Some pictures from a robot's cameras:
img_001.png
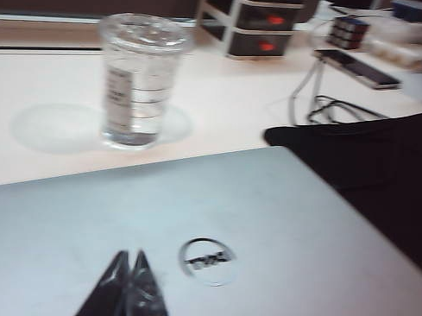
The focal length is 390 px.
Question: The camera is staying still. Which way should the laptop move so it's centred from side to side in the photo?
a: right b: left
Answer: a: right

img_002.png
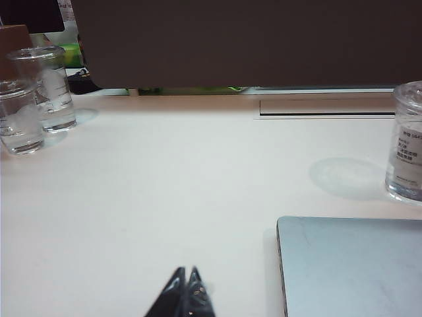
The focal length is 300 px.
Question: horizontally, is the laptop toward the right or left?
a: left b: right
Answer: b: right

